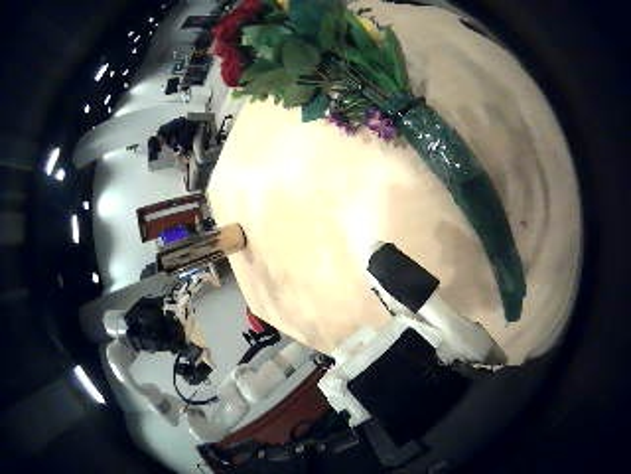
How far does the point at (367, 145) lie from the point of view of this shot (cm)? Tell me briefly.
Approximately 17.4 centimeters.
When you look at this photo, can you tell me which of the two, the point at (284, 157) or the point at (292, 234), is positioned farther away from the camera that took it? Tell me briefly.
It's the point at (292, 234).
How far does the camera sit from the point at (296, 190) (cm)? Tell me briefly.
The depth is 28.1 centimeters.
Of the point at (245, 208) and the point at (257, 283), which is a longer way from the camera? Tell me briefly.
The point at (257, 283) lies farther out.
